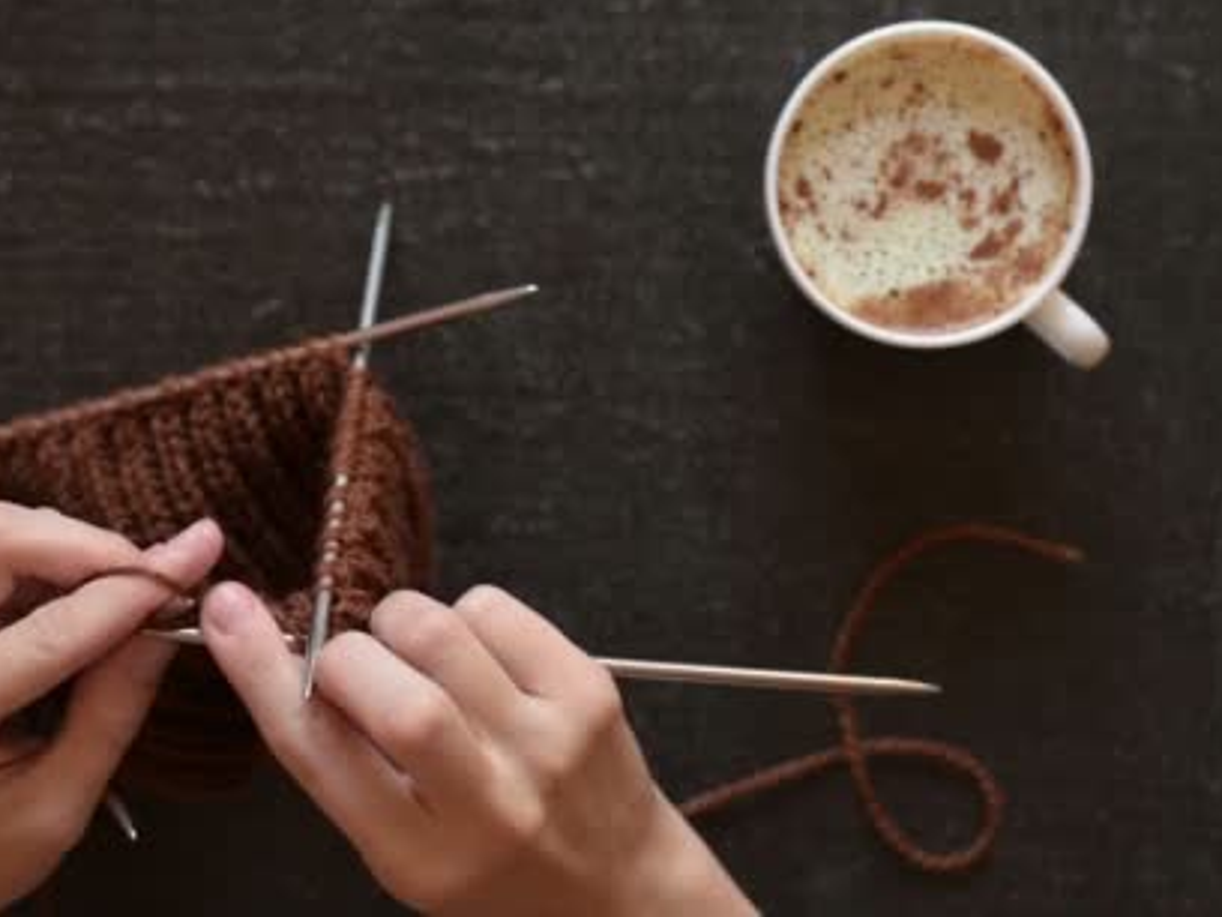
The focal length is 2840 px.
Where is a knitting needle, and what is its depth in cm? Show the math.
Pixel: (681, 672)
Endpoints: (142, 630), (938, 690)
Apparent size = √((938 - 142)² + (690 - 630)²) = 798 px
Actual size ≈ 19.1 cm
Distance from the camera = focal length × actual size / apparent size = 2840 × 19.1 / 798 = 68.0 cm
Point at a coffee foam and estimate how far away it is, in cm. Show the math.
Pixel: (926, 184)
Endpoints: (798, 262), (1052, 106)
Apparent size = √((1052 - 798)² + (262 - 106)²) = 298 px
Actual size ≈ 7.9 cm
Distance from the camera = focal length × actual size / apparent size = 2840 × 7.9 / 298 = 75.3 cm
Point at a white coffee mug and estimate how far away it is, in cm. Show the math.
Pixel: (1043, 295)
Endpoints: (825, 58), (1097, 364)
Apparent size = √((1097 - 825)² + (364 - 58)²) = 409 px
Actual size ≈ 10.7 cm
Distance from the camera = focal length × actual size / apparent size = 2840 × 10.7 / 409 = 74.3 cm
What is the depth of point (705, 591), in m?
0.790
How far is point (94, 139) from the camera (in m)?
0.794
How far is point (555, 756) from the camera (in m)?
0.670
